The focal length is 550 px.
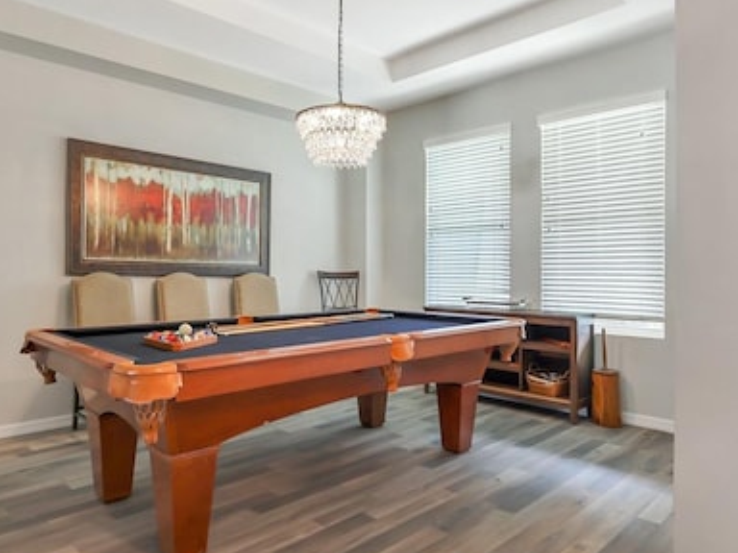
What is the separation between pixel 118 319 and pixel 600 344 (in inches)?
147

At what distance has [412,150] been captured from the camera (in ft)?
19.3

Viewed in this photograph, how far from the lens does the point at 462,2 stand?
13.4ft

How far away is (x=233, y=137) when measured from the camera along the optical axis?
197 inches

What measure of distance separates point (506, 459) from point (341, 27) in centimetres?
335

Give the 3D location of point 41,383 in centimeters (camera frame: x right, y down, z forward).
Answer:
(-235, 77, 375)

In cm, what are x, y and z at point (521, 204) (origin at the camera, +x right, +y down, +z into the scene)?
(134, -63, 499)

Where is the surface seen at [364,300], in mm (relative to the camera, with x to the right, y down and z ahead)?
(-71, 267, 5976)

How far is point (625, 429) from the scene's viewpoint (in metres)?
4.13

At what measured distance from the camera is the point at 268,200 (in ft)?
17.2

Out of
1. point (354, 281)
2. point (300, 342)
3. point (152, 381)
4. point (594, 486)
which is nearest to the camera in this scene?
point (152, 381)

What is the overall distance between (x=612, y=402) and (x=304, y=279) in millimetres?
3016

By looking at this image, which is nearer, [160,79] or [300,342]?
[300,342]

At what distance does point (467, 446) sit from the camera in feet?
11.5

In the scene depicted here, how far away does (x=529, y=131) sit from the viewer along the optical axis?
4939 millimetres

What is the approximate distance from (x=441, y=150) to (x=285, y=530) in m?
4.19

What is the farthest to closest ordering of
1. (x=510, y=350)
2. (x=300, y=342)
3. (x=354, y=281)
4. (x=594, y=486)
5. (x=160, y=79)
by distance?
(x=354, y=281), (x=160, y=79), (x=510, y=350), (x=594, y=486), (x=300, y=342)

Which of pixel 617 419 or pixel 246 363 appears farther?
pixel 617 419

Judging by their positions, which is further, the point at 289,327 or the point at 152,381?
the point at 289,327

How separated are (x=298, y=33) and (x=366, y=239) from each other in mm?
2265

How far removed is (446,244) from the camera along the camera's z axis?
221 inches

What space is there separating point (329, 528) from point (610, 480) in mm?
1628

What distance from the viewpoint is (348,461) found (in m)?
3.25
